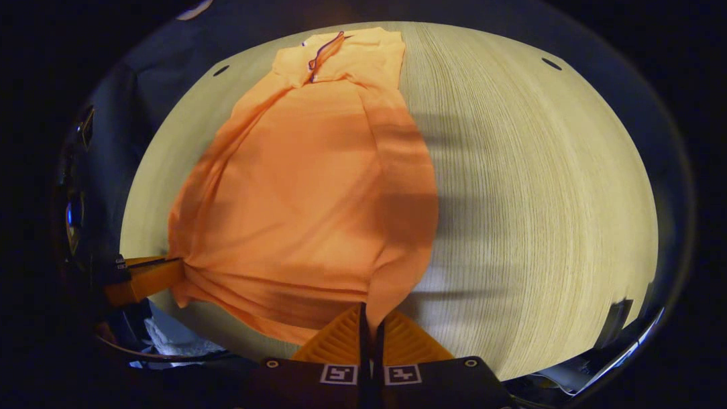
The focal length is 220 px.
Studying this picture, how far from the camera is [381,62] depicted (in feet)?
0.781

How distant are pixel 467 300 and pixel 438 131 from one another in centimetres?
16.9

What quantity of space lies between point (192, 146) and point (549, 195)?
18.78 inches

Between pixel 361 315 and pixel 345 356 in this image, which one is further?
pixel 361 315

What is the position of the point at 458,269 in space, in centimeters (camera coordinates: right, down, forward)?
(7.1, 5.4, 14.2)

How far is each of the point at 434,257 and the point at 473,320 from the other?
0.066 metres

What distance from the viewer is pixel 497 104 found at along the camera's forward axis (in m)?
0.190

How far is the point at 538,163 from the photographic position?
0.520 ft

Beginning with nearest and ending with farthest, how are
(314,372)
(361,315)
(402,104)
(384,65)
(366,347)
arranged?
1. (314,372)
2. (366,347)
3. (361,315)
4. (402,104)
5. (384,65)

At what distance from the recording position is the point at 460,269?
0.142 meters

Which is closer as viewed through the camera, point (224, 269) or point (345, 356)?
point (345, 356)

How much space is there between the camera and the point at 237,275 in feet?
0.514

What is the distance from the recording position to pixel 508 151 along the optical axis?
0.552ft

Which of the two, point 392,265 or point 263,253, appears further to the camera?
point 263,253

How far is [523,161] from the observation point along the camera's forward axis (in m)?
0.162

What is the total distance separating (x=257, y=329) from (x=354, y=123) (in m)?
0.231

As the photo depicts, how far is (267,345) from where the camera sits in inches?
5.59

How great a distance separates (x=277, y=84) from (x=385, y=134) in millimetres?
186

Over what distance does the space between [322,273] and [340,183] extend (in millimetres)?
81

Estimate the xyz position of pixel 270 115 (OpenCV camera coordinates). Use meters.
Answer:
(-0.107, -0.118, 0.214)

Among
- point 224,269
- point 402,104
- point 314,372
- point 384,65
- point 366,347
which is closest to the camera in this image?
point 314,372

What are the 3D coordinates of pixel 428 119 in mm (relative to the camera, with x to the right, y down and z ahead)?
(65, -98, 195)

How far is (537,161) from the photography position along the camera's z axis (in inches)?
6.27
